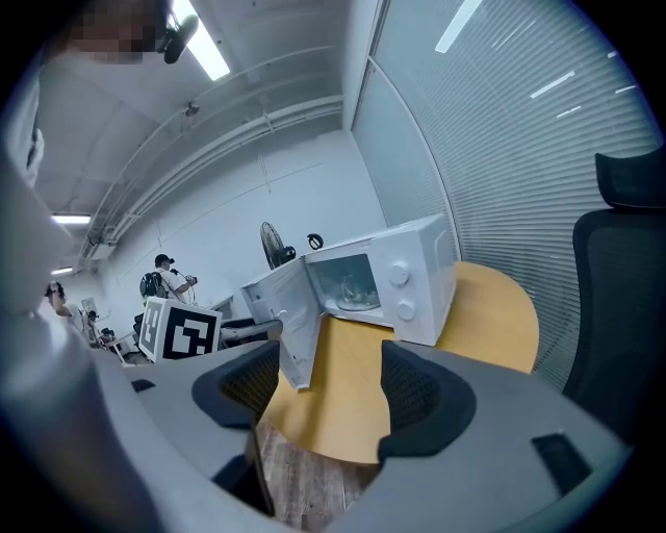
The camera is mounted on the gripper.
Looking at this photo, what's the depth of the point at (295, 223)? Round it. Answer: roughly 215 cm
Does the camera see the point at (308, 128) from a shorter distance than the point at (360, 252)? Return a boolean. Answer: false
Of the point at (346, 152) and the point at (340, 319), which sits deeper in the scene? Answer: the point at (346, 152)
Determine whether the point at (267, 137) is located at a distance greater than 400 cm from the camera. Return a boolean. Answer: false
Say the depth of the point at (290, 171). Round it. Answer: roughly 210 cm
